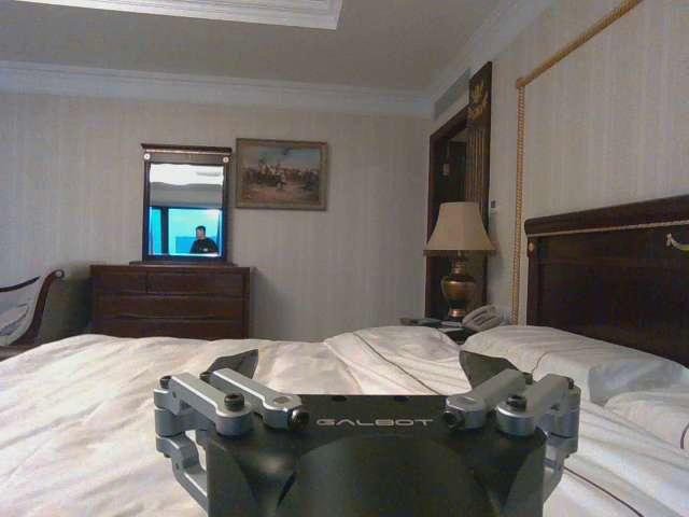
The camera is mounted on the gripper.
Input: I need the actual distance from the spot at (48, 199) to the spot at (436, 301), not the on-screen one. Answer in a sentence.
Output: The distance separating the spot at (48, 199) and the spot at (436, 301) is roughly 11.2 ft.
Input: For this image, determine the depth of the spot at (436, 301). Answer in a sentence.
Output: From where the picture was taken, the spot at (436, 301) is about 12.3 ft away.
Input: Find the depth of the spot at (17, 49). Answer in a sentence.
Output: The image puts the spot at (17, 49) at a depth of 10.3 ft.
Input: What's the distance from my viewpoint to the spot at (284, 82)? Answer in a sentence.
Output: From the viewpoint of this photo, the spot at (284, 82) is 12.1 ft away.
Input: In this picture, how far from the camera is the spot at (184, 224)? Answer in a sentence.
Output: The range from the camera to the spot at (184, 224) is 11.8 ft.
